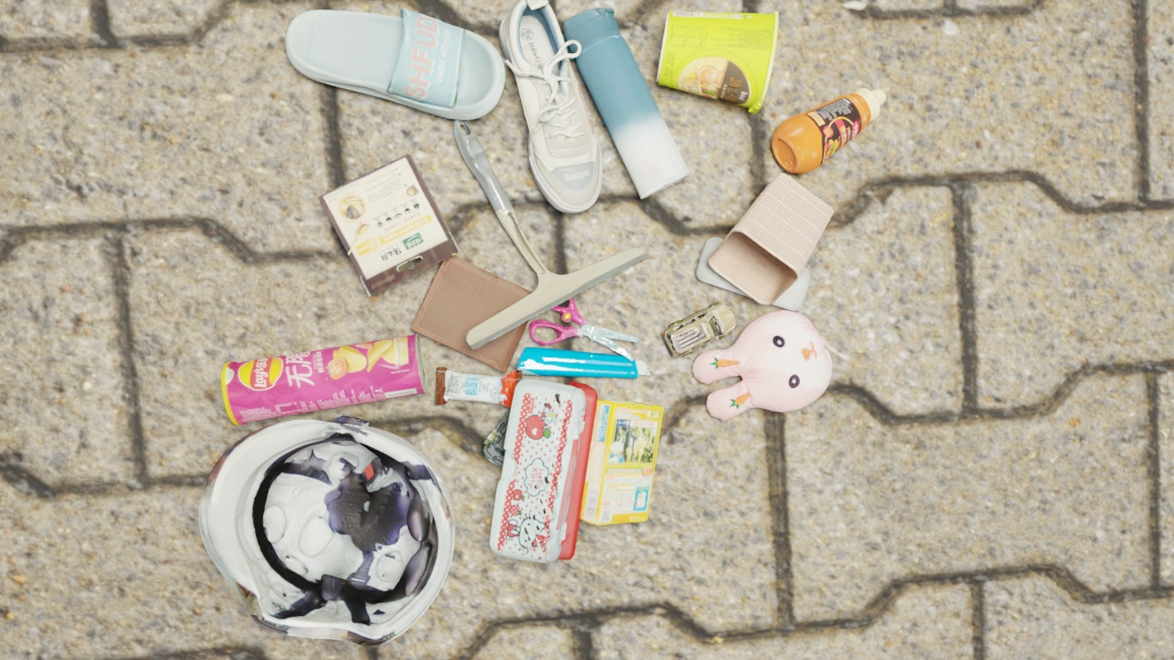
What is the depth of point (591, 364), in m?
0.98
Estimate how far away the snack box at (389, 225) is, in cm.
94.6
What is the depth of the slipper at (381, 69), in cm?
92.4
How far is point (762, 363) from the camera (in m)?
0.97
